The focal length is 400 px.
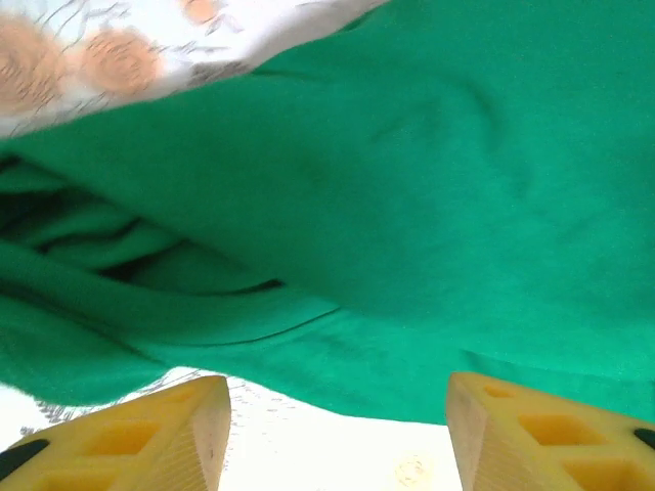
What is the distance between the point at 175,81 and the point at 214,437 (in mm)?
148

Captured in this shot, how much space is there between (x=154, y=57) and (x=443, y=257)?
0.483ft

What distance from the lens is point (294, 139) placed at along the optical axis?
144mm

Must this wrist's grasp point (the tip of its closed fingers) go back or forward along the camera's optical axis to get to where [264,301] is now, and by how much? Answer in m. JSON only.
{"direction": "forward", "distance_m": 0.055}

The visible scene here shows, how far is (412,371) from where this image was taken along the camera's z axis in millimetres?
172

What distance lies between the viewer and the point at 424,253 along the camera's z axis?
0.498 ft

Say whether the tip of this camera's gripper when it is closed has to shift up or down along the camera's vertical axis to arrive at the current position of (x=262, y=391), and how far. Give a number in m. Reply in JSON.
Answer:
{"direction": "down", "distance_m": 0.031}

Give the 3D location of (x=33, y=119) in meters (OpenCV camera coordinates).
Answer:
(-0.119, -0.051, 0.157)

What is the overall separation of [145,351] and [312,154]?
0.093 meters

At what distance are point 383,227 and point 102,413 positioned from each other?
0.345 feet

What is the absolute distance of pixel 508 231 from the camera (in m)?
0.157

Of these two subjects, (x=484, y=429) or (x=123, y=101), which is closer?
(x=484, y=429)

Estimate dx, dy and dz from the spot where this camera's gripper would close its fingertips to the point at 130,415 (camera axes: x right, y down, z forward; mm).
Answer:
(-39, -3, -21)

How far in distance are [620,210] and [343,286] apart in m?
0.119

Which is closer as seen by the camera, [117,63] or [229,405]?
[229,405]

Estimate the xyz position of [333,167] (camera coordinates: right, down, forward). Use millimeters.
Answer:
(1, -29, 146)

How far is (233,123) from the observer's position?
14.5cm

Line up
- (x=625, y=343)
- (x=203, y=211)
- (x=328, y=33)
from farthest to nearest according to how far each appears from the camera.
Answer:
(x=328, y=33) → (x=625, y=343) → (x=203, y=211)

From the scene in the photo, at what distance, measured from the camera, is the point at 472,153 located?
153 millimetres

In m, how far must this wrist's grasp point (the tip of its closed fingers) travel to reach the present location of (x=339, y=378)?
0.074

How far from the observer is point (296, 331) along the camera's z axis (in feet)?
0.506

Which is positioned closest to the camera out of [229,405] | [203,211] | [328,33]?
[229,405]

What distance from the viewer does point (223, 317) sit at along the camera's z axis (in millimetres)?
145

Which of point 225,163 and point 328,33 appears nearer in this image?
point 225,163

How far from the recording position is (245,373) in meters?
0.155

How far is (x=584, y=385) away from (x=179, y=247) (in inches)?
7.59

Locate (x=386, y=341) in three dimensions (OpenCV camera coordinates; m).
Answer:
(0.023, 0.039, 0.164)
